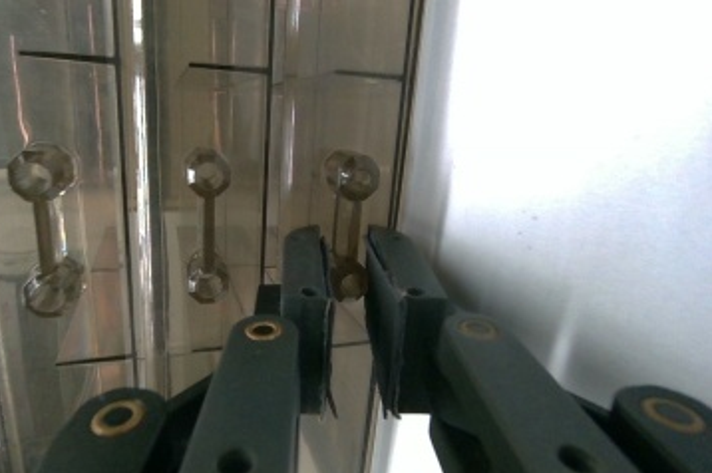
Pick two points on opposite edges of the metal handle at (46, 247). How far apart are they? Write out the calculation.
Physical span ~ 3.2 cm
Edge pixels: (40, 143), (51, 316)
Span in pixels = sqrt((51 - 40)**2 + (316 - 143)**2) = 173 px
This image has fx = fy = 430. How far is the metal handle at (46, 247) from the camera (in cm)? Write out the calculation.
Distance from the camera = focal length * physical span / span in pixels = 430 * 3.2 / 173 = 8.0 cm
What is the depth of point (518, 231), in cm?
8.2
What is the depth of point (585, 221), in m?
0.069
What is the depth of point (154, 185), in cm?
8.5
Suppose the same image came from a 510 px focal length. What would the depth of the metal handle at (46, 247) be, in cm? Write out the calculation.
Distance from the camera = focal length * physical span / span in pixels = 510 * 3.2 / 173 = 9.4 cm
